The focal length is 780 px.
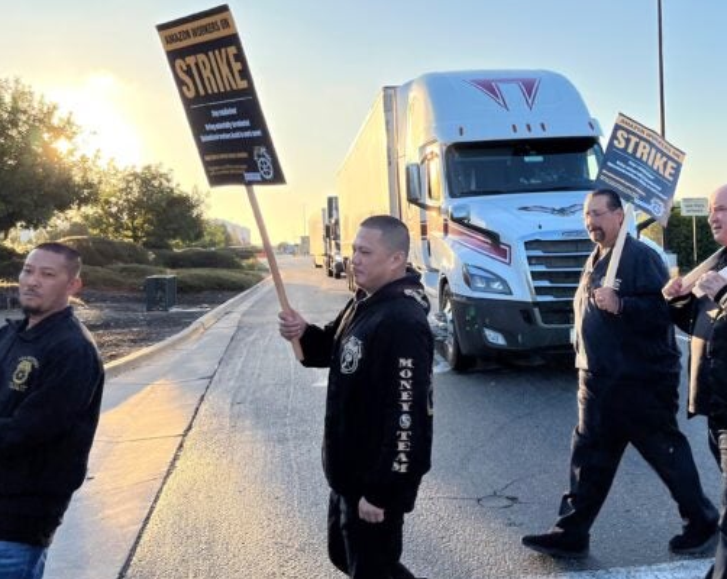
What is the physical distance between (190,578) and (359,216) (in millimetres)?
15350

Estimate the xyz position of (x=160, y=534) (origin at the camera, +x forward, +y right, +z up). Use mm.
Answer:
(4752, -1240, -1497)

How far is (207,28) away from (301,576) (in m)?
2.73

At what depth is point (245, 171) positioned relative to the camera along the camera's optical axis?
11.5 ft

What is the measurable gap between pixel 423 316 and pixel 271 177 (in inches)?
43.3

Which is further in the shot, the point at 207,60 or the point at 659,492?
the point at 659,492

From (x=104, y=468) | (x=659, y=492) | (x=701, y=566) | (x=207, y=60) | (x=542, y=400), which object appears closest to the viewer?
(x=207, y=60)

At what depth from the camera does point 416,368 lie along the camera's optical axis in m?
2.70

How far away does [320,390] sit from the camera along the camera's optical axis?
9.03 meters

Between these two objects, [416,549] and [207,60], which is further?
[416,549]

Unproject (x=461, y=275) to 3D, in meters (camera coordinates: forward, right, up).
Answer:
(8.89, 1.11, 0.16)

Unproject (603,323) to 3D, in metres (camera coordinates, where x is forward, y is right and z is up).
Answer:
(4.14, 1.27, -0.18)

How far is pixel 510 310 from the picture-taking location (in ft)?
27.6

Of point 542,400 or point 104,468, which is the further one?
point 542,400

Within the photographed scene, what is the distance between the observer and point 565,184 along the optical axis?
9.73m

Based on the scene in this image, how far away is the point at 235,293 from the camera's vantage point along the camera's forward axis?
1034 inches

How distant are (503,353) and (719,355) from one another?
228 inches

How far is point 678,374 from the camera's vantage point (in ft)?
13.9

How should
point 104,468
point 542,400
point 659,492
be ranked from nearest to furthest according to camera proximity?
point 659,492 < point 104,468 < point 542,400

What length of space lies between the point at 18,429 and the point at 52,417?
0.37 ft

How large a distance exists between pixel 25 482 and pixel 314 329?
4.23ft

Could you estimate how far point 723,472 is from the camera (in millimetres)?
3253

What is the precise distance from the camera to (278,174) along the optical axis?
3.49 meters
